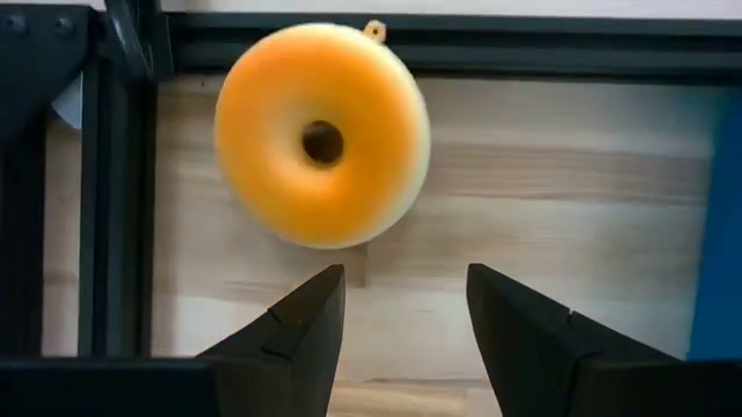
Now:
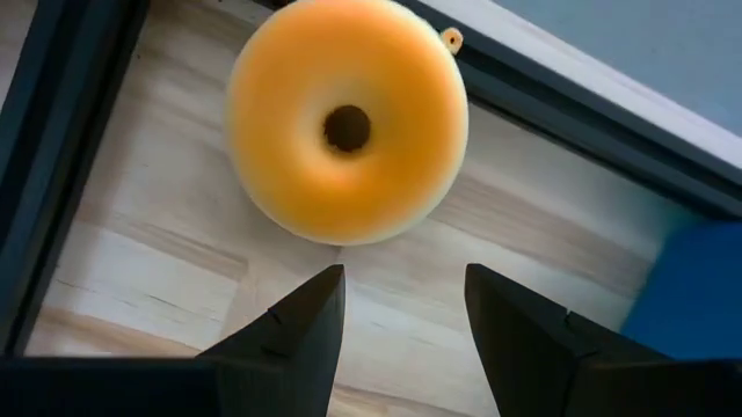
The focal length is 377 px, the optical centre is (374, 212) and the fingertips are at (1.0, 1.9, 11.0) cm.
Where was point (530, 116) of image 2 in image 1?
[509, 66]
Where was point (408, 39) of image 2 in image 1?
[335, 49]
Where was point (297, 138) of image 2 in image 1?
[280, 165]
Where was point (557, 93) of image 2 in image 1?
[522, 33]
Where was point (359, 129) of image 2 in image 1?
[335, 138]
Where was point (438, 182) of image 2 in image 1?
[410, 165]
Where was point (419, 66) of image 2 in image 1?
[351, 68]
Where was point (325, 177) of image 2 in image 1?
[315, 191]
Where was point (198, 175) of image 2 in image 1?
[232, 228]
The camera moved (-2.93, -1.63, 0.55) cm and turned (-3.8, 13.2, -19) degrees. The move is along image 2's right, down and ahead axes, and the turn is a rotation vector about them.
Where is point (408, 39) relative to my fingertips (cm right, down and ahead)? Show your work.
In image 1: (335, 49)
Lens distortion: small
Without the rotation = (335, 49) rotated by (3.8, -13.2, 19) degrees = (307, -7)
Shift in x = 307 - 408 = -101 px
Pixels from centre = 307 - 374 = -67 px
Depth = (focal length * move right - pixels from centre * move ahead) / shift = (377 * (-2.93) - (-67) * 0.55) / (-101) = (-1104.61 - (-36.85)) / (-101) = -1067.76 / (-101) = 10.6 cm
Right of the camera = (x - centre x) * depth / focal length = (408 - 374) * 10.6 / 377 = 1.0 cm
Down from the camera = (y - centre y) * depth / focal length = (39 - 212) * 10.6 / 377 = -4.9 cm
From the fingertips = (right, down, depth) - fingertips = (1.0, -4.9, 10.6) - (1.0, 1.9, 11.0) = (0.0, -6.8, -0.4) cm
Between the fingers? no
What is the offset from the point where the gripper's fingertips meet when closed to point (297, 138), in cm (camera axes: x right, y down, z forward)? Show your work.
In image 1: (280, 165)
Lens distortion: small
Without the rotation = (280, 165) rotated by (3.8, -13.2, 19) degrees = (208, 88)
Shift in x = 208 - 297 = -89 px
Pixels from centre = 208 - 374 = -166 px
Depth = (focal length * move right - pixels from centre * move ahead) / shift = (377 * (-2.93) - (-166) * 0.55) / (-89) = (-1104.61 - (-91.3)) / (-89) = -1013.31 / (-89) = 11.4 cm
Right of the camera = (x - centre x) * depth / focal length = (297 - 374) * 11.4 / 377 = -2.3 cm
Down from the camera = (y - centre y) * depth / focal length = (138 - 212) * 11.4 / 377 = -2.2 cm
From the fingertips = (right, down, depth) - fingertips = (-2.3, -2.2, 11.4) - (1.0, 1.9, 11.0) = (-3.3, -4.1, 0.4) cm
Between the fingers? no
